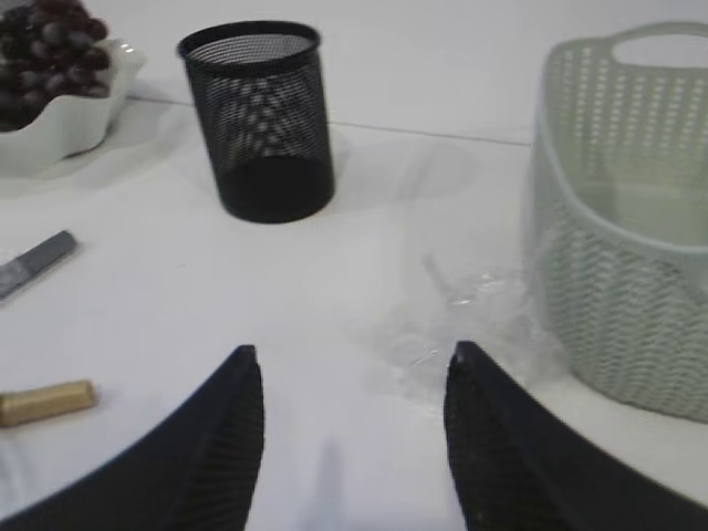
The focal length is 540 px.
1. Which is at a greater distance from the camera, the surface at <516, 222> or the sheet @ <465, 321>?
Looks like the surface at <516, 222>.
2. Which is at a greater distance from the camera, the surface at <270, 81> or the surface at <272, 375>?
Looks like the surface at <270, 81>.
3. Which is at a greater distance from the camera, the surface at <103, 27> or the surface at <188, 325>?
Looks like the surface at <103, 27>.
4. Work out how far the surface at <41, 232> is from the camera's viewpoint. Measure in cm.
Close to 35.0 cm.
5. Could you check if the surface at <148, 264> is closer to the camera than 80 cm? Write 1 for yes and 0 for no.
1
